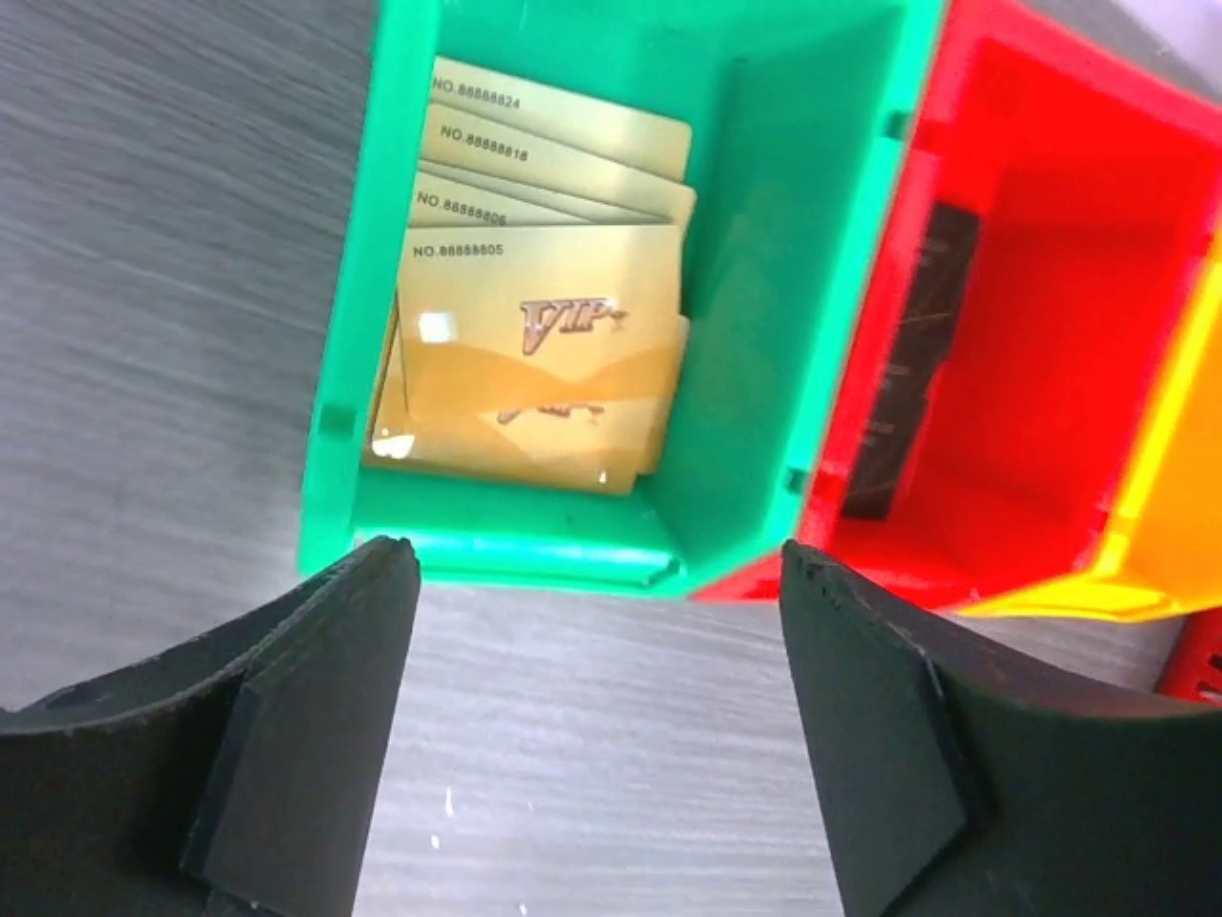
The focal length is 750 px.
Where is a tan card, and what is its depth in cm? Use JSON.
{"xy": [646, 142], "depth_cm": 23.0}
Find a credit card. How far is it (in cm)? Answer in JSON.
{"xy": [520, 316], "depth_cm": 22.3}
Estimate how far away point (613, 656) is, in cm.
28.6
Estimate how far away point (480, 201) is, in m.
0.211
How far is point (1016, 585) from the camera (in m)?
0.260
